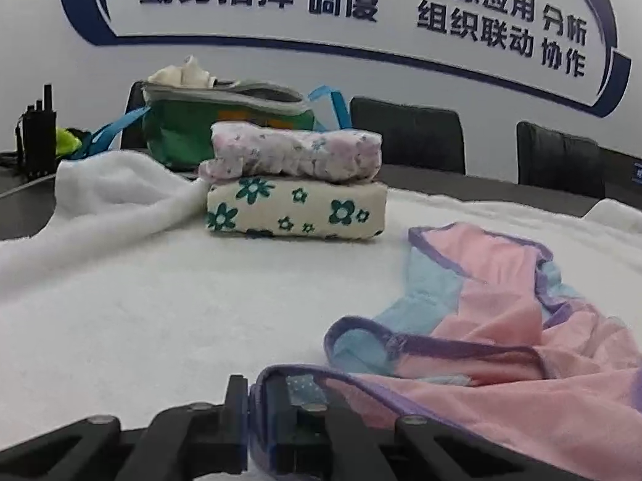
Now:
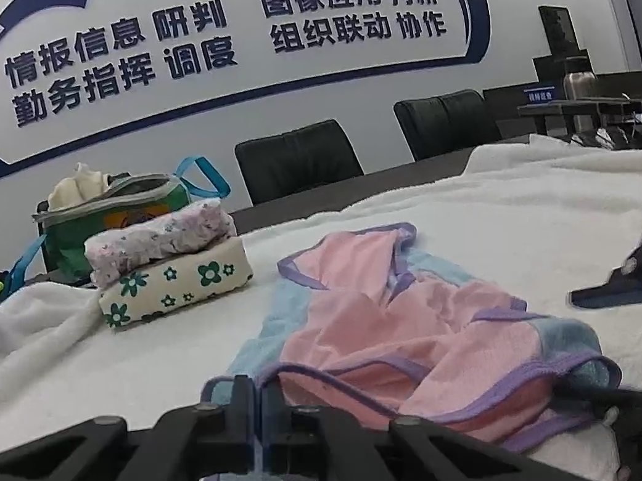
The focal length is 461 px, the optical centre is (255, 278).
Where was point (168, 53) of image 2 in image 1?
out of view
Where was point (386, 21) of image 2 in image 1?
[531, 41]
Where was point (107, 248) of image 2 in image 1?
[238, 140]
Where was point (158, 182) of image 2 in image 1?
[290, 98]
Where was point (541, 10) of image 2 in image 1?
out of view
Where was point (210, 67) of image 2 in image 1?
[349, 15]
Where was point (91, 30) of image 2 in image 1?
out of view
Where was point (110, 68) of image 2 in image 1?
out of view
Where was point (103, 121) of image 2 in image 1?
[226, 26]
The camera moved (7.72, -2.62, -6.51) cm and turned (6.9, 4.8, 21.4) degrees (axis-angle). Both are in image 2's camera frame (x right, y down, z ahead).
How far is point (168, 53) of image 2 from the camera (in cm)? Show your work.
Match in image 1: out of view, so can't triangulate
Estimated depth ≈ 252.6 cm
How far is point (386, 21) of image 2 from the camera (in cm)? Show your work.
Match in image 1: (531, 41)
Lens distortion: too large to triangulate
Estimated depth ≈ 277.1 cm
